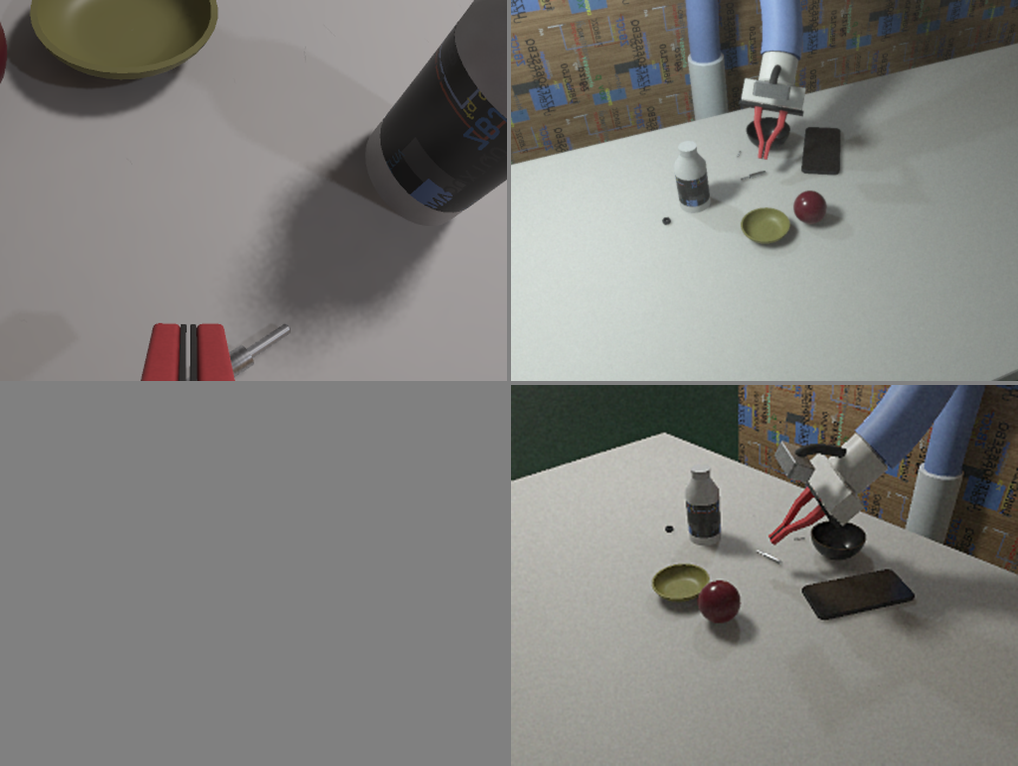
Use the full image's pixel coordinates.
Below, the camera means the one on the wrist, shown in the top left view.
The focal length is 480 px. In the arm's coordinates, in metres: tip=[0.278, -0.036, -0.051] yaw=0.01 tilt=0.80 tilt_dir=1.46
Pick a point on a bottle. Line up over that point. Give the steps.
Bottle: pixel (500, 87)
Where the gripper would land if lowered vertically: (170, 359)
Offset right in the image ≈ 0.090 m
Offset up in the image ≈ 0.065 m
Image right, in the arm's axes = (cos(yaw), sin(yaw)) = (cos(0.01), sin(0.01)) = (1.000, 0.010)
Image up, in the arm's axes = (-sin(yaw), cos(yaw)) = (-0.010, 1.000)
Move = offset right · image right + offset up · image up = 0.090 · (1.000, 0.010) + 0.065 · (-0.010, 1.000) = (0.089, 0.066) m
New position = tip + move = (0.278, -0.036) + (0.089, 0.066) = (0.367, 0.030) m
Distance to move = √(0.089² + 0.066²) = 0.111 m
Lined up already (within 0.02 m)? 0.111 ≥ 0.02, so no
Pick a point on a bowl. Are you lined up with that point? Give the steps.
Bowl: pixel (123, 13)
Where the gripper would land if lowered vertically: (170, 359)
Offset right in the image ≈ -0.026 m
Offset up in the image ≈ 0.153 m
Image right, in the arm's axes = (cos(yaw), sin(yaw)) = (cos(0.01), sin(0.01)) = (1.000, 0.010)
Image up, in the arm's axes = (-sin(yaw), cos(yaw)) = (-0.010, 1.000)
Move = offset right · image right + offset up · image up = -0.026 · (1.000, 0.010) + 0.153 · (-0.010, 1.000) = (-0.028, 0.153) m
New position = tip + move = (0.278, -0.036) + (-0.028, 0.153) = (0.250, 0.117) m
Distance to move = √((-0.028)² + 0.153²) = 0.156 m
Lined up (within 0.02 m)? 0.156 ≥ 0.02, so no
